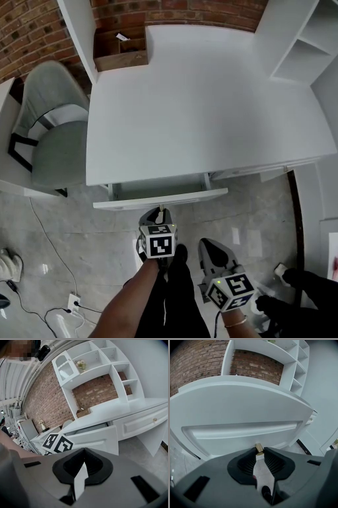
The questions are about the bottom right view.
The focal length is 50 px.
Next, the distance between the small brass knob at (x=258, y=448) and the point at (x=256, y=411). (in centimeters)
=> ~7.9 cm
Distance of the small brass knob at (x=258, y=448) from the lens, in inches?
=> ~4.1 in
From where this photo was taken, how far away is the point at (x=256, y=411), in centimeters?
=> ~7.4 cm
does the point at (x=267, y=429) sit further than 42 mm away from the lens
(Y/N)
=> Y
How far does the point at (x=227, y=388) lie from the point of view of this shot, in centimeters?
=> ~5.0 cm
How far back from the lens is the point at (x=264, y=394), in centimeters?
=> ~6.3 cm
